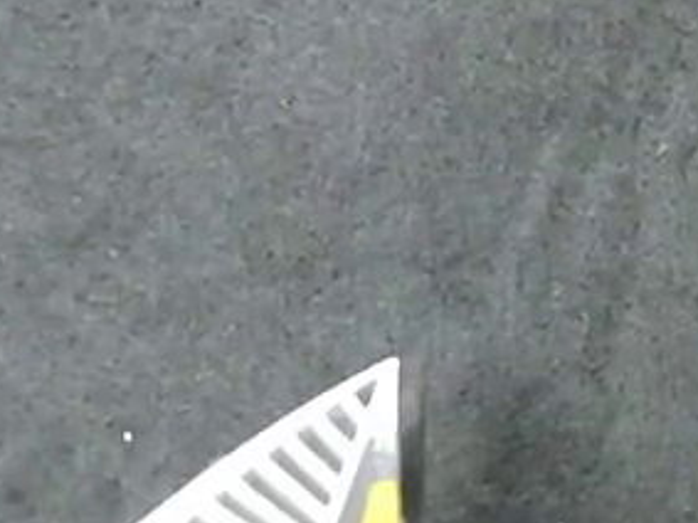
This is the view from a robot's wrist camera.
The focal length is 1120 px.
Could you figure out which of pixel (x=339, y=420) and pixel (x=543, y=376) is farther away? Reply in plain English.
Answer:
Of the pair pixel (x=339, y=420) and pixel (x=543, y=376), the one farther out is pixel (x=543, y=376).
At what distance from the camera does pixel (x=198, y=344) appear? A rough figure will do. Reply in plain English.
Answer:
The distance between the lens and pixel (x=198, y=344) is 15 cm.
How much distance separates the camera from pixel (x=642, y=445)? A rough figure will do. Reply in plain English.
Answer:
Pixel (x=642, y=445) is at a depth of 15 cm.
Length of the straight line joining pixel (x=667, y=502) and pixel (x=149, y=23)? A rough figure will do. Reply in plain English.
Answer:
Measured point to point, pixel (x=667, y=502) and pixel (x=149, y=23) are 10 cm apart.
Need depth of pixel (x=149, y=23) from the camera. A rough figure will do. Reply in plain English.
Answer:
Seen from the camera, pixel (x=149, y=23) lies at a depth of 17 cm.
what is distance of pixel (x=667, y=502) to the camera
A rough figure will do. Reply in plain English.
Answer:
Pixel (x=667, y=502) appears at a camera distance of 15 cm.
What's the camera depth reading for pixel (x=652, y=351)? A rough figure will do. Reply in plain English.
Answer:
The depth of pixel (x=652, y=351) is 15 cm.
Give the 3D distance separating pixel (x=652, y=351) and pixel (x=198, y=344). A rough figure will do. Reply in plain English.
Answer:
The real-world distance between pixel (x=652, y=351) and pixel (x=198, y=344) is approximately 6 cm.
